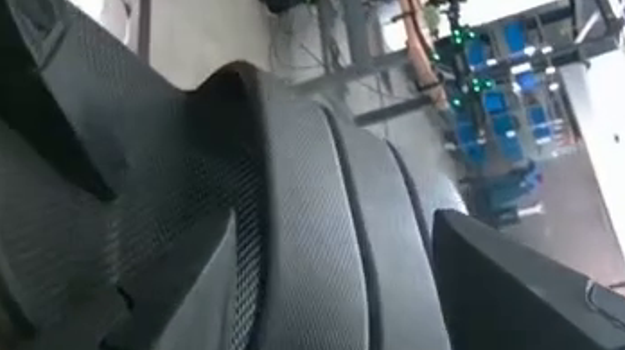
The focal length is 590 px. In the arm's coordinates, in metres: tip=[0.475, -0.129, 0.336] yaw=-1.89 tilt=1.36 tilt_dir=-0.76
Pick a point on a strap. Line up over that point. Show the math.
Strap: pixel (315, 227)
Spot straight below the gripper: (321, 238)
Offset right in the picture ≈ -0.001 m
Offset up in the picture ≈ 0.002 m
Picture right, in the arm's axes = (cos(yaw), sin(yaw)) = (cos(-1.89), sin(-1.89)) = (-0.314, -0.949)
Picture up, in the arm's axes = (-sin(yaw), cos(yaw)) = (0.949, -0.314)
Move = offset right · picture right + offset up · picture up = -0.001 · (-0.314, -0.949) + 0.002 · (0.949, -0.314) = (0.002, 0.000) m
Goal = tip + move = (0.475, -0.129) + (0.002, 0.000) = (0.477, -0.129) m
Length of the move = √(0.002² + 0.000²) = 0.002 m
Lined up to begin with (within 0.02 m)? 0.002 < 0.02, so yes
